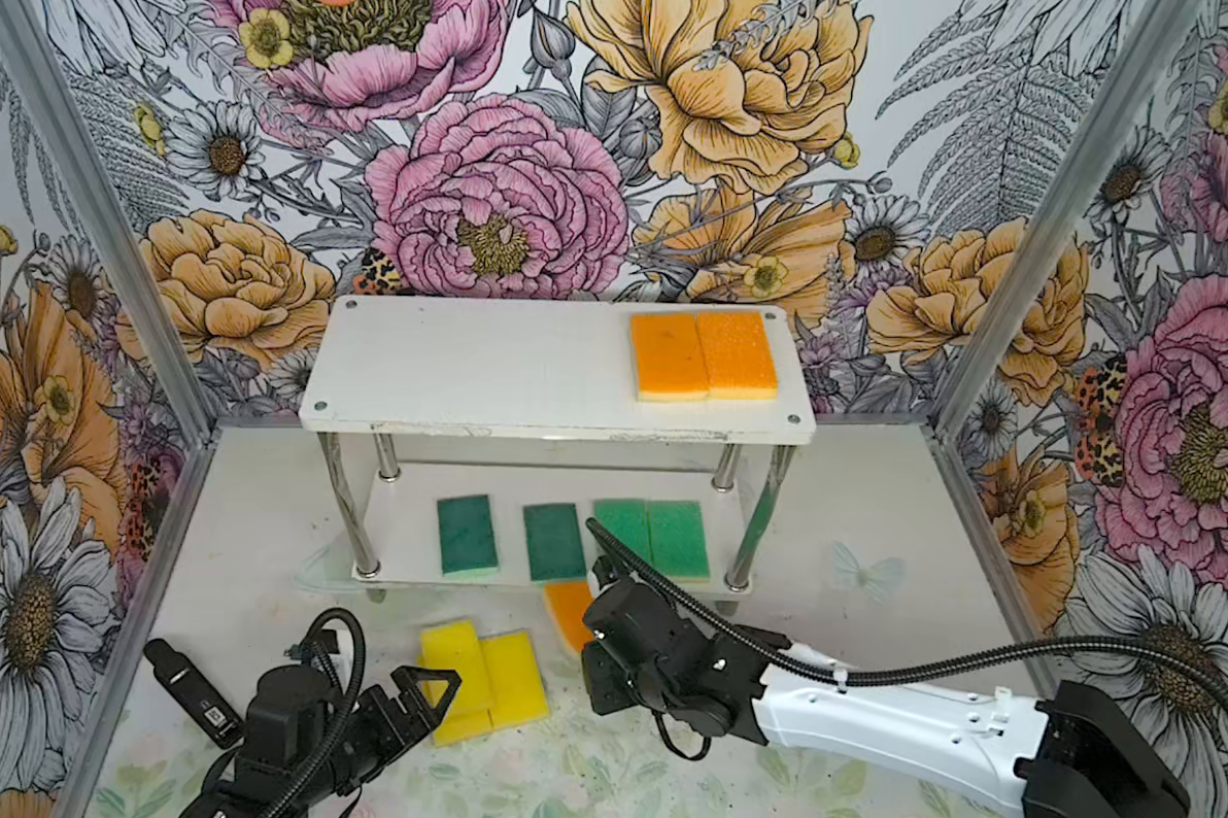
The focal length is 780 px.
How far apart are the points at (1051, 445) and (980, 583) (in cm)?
20.5
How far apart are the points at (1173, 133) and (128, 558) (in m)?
1.357
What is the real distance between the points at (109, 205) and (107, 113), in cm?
11.1
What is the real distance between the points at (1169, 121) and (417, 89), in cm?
82.7
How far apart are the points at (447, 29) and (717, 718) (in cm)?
77.0
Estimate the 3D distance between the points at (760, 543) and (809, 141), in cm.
49.4
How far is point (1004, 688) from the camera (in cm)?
48.2
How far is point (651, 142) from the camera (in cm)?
95.8
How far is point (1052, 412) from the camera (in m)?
1.047
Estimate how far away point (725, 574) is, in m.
0.973
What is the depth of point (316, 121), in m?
0.930
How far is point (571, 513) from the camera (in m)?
1.026
